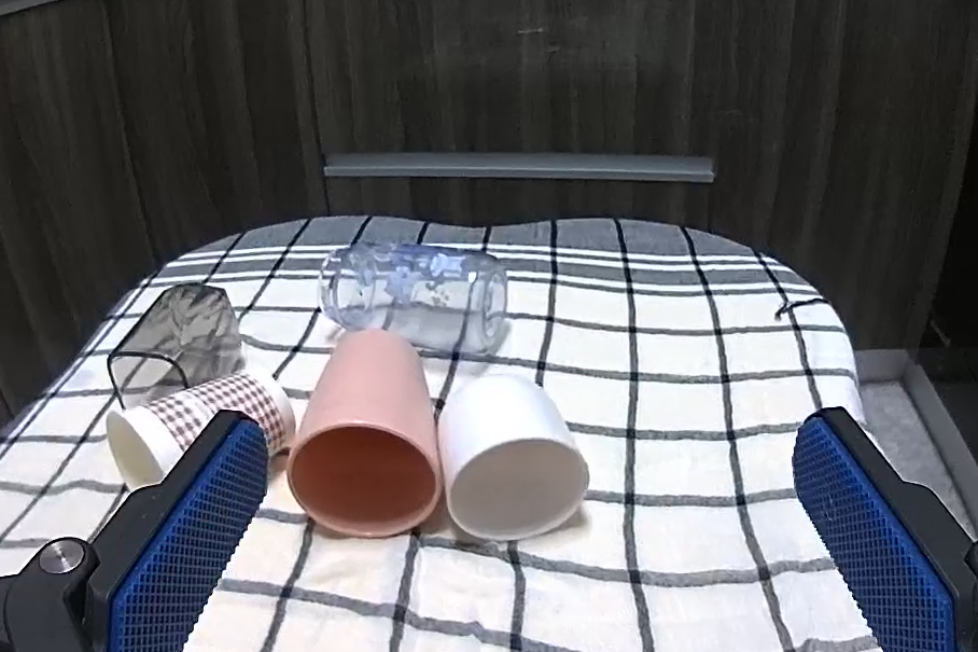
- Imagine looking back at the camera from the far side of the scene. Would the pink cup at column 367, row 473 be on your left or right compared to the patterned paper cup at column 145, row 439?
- Left.
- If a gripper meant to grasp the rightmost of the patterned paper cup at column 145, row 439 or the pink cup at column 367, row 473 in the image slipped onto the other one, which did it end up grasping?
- The patterned paper cup.
